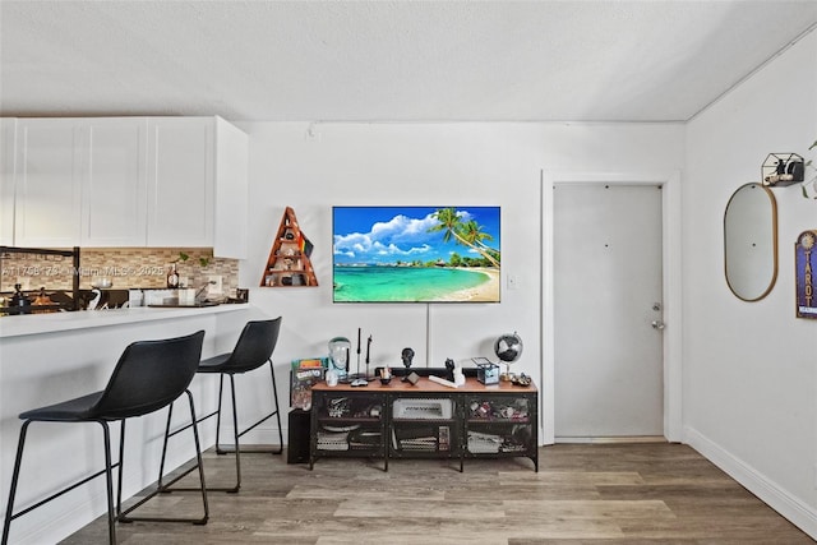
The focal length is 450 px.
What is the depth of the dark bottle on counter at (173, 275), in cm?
323.2
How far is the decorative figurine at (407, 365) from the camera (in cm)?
319.9
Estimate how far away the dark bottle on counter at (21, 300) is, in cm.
317.0
